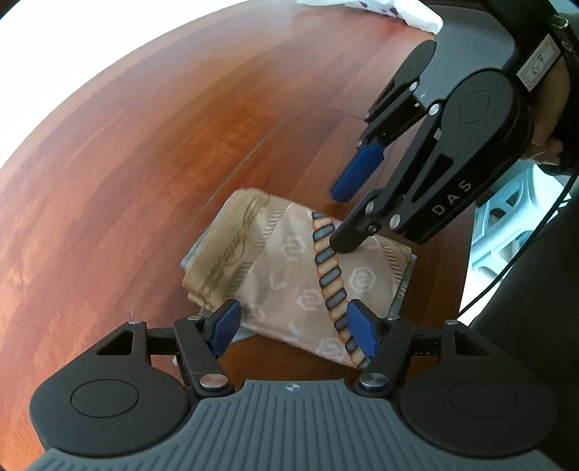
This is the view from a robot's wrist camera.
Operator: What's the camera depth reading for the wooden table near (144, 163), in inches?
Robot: 9.7
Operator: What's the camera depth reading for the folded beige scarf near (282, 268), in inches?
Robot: 7.3
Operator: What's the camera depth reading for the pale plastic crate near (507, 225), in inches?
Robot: 32.9
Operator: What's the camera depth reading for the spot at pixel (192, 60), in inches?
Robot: 14.6
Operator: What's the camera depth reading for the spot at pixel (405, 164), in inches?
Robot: 5.0
